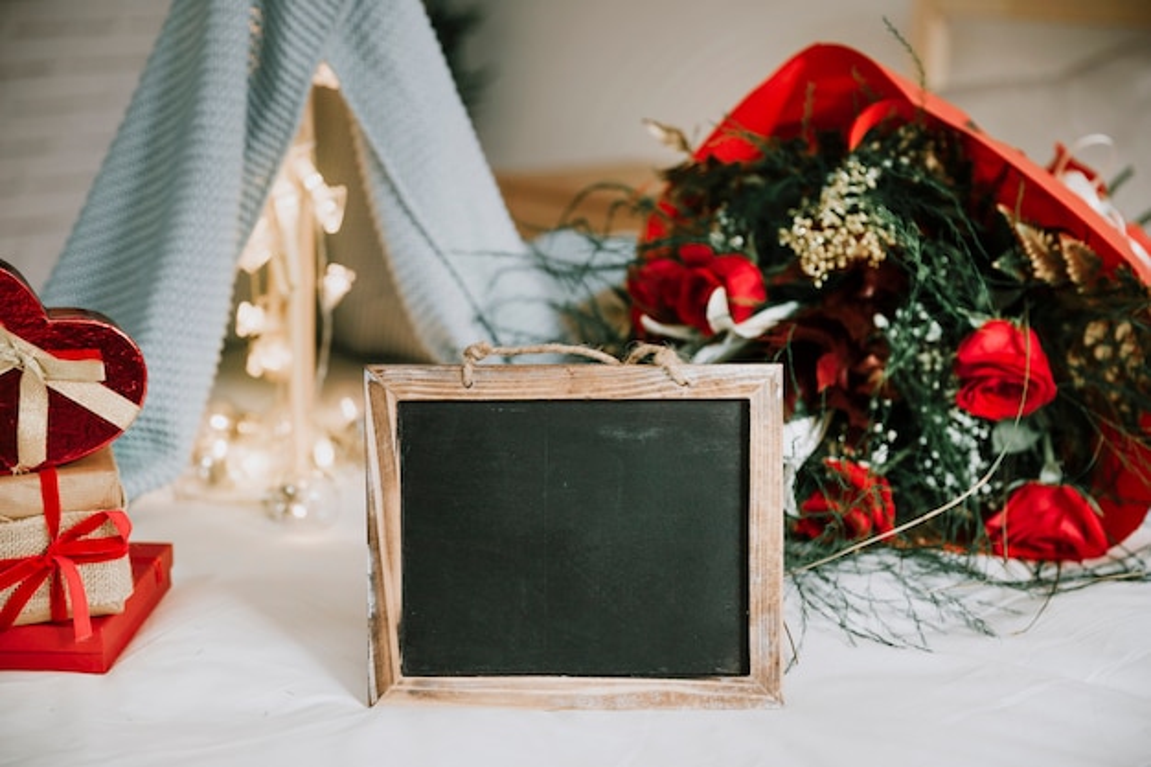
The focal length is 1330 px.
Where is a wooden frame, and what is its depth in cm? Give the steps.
Pixel: (581, 390)
Endpoints: (368, 515), (780, 549)
Size in the image = √((780 - 368)² + (549 - 515)²) = 413 px
True size ≈ 22.6 cm
Distance from the camera = focal length × true size / size in the image = 1330 × 22.6 / 413 = 72.8 cm
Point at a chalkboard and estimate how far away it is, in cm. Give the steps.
Pixel: (576, 534)
Endpoints: (370, 526), (778, 545)
Size in the image = √((778 - 370)² + (545 - 526)²) = 408 px
True size ≈ 22.5 cm
Distance from the camera = focal length × true size / size in the image = 1330 × 22.5 / 408 = 73.3 cm
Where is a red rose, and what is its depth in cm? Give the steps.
Pixel: (1047, 525)
Endpoints: (986, 523), (1102, 528)
Size in the image = √((1102 - 986)² + (528 - 523)²) = 116 px
True size ≈ 8.2 cm
Distance from the camera = focal length × true size / size in the image = 1330 × 8.2 / 116 = 94.0 cm
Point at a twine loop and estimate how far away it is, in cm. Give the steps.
Pixel: (574, 350)
Endpoints: (464, 354), (683, 361)
Size in the image = √((683 - 464)² + (361 - 354)²) = 219 px
True size ≈ 11.9 cm
Distance from the camera = focal length × true size / size in the image = 1330 × 11.9 / 219 = 72.3 cm
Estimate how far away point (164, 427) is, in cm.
99.8
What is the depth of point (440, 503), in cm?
73.6
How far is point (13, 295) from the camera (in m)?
0.764
